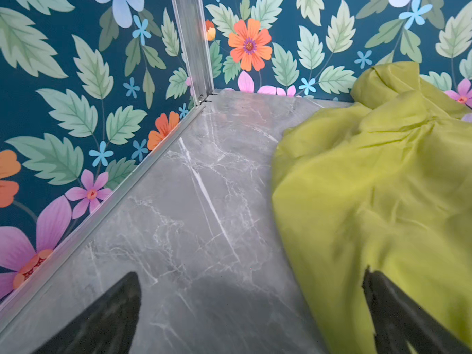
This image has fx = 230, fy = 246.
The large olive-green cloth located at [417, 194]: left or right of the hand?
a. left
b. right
b
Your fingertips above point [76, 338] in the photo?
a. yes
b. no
a
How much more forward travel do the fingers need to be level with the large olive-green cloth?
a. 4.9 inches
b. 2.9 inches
b
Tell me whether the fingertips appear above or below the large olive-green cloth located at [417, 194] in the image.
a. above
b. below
b
